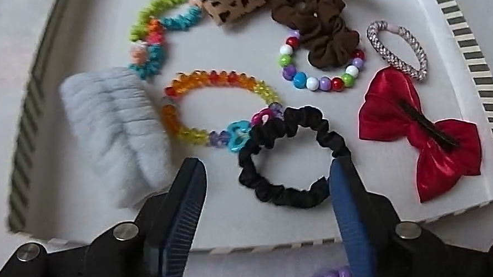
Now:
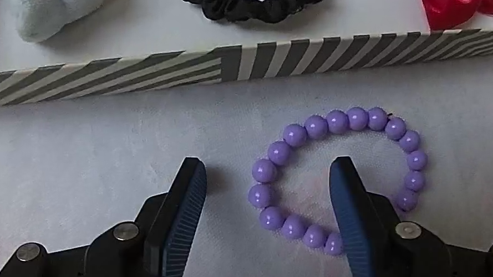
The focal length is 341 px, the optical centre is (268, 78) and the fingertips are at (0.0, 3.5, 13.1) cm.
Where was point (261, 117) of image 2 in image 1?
[293, 271]
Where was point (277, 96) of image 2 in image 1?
[306, 256]
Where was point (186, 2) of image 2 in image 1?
[242, 186]
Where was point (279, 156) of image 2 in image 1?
out of view
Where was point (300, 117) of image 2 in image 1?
[321, 270]
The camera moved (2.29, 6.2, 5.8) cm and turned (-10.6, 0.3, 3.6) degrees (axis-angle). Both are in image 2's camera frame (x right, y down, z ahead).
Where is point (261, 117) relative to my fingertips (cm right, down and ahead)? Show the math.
In image 1: (293, 271)
Lens distortion: too large to triangulate
Depth by eye ≈ 13.8 cm
Right of the camera = (x - centre x) * depth / focal length = (261 - 268) * 13.8 / 341 = -0.3 cm
Down from the camera = (y - centre y) * depth / focal length = (117 - 78) * 13.8 / 341 = 1.6 cm
Offset = (right, down, depth) - fingertips = (-0.3, 1.6, 13.8) - (0.0, 3.5, 13.1) = (-0.3, -1.9, 0.7) cm
Between the fingers? maybe
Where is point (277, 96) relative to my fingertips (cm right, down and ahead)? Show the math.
In image 1: (306, 256)
Lens distortion: too large to triangulate
Depth by eye ≈ 14.2 cm
Right of the camera = (x - centre x) * depth / focal length = (277 - 268) * 14.2 / 341 = 0.4 cm
Down from the camera = (y - centre y) * depth / focal length = (96 - 78) * 14.2 / 341 = 0.7 cm
Offset = (right, down, depth) - fingertips = (0.4, 0.7, 14.2) - (0.0, 3.5, 13.1) = (0.4, -2.8, 1.1) cm
Between the fingers? no
